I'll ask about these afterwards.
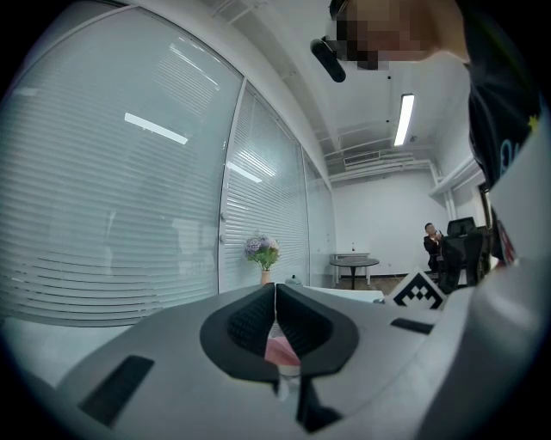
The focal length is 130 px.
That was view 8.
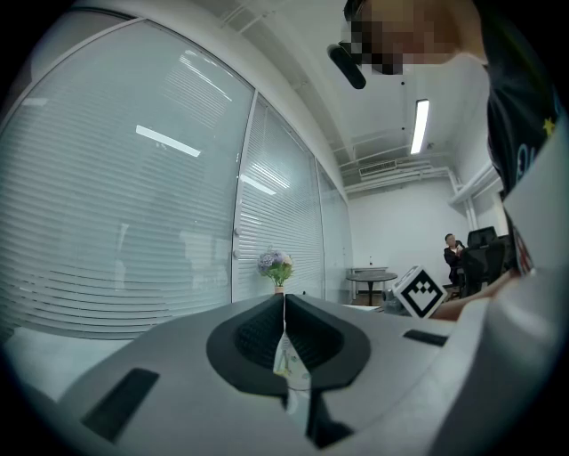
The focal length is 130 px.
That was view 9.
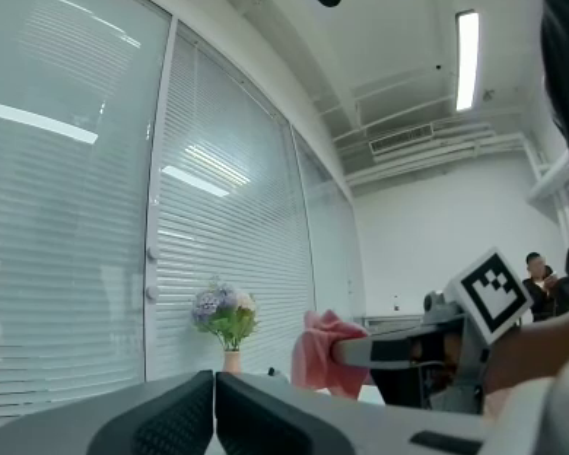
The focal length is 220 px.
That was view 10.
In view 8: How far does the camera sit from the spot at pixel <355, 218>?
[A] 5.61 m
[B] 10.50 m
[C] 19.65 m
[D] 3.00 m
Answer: [D]
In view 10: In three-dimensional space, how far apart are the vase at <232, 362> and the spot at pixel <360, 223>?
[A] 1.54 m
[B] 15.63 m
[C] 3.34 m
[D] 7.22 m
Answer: [C]
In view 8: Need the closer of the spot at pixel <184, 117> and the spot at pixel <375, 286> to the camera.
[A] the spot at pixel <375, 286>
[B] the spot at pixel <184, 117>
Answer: [B]
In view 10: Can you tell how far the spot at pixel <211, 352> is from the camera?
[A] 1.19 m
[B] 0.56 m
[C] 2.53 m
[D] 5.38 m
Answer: [B]
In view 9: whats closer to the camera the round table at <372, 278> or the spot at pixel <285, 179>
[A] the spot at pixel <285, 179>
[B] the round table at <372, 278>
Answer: [A]
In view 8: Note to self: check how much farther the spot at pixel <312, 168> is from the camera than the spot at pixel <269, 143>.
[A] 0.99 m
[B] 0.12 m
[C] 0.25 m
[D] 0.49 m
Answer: [A]
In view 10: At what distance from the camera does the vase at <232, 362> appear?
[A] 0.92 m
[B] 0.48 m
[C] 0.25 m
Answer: [B]
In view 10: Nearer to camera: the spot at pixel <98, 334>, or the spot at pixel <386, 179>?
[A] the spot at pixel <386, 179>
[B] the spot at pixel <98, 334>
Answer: [B]
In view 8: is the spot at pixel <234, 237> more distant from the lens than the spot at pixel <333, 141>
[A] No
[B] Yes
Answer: [A]
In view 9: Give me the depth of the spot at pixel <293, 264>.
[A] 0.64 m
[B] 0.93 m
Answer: [B]
